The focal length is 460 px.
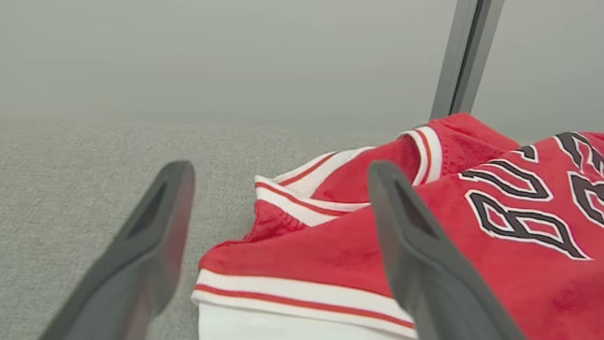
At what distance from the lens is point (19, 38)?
2.173 feet

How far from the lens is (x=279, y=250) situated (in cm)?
23.3

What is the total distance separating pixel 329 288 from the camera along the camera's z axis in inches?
9.01

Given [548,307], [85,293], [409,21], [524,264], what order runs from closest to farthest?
1. [85,293]
2. [548,307]
3. [524,264]
4. [409,21]

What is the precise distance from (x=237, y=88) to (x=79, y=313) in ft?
2.164

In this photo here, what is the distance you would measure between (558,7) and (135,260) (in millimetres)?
739

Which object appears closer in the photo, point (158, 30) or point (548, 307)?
point (548, 307)

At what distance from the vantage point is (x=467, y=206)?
259mm

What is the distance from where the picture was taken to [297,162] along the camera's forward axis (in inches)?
14.31

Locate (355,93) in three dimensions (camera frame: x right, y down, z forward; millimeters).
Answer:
(83, -118, 714)

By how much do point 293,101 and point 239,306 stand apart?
20.63 inches

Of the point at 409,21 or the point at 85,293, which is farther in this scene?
the point at 409,21

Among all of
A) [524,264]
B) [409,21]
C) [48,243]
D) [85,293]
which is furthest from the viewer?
[409,21]

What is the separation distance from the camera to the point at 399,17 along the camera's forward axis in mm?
653

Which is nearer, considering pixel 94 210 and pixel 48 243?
pixel 48 243

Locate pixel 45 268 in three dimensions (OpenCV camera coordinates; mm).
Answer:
(-141, 54, 251)

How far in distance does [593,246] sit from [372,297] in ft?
0.447

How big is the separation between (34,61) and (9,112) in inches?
4.27

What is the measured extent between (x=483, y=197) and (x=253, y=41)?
48.6 cm

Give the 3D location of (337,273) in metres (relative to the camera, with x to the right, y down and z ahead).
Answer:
(0.018, 0.052, 0.232)

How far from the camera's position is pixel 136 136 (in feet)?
1.306

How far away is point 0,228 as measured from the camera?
0.907 ft

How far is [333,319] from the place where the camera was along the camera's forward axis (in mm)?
220
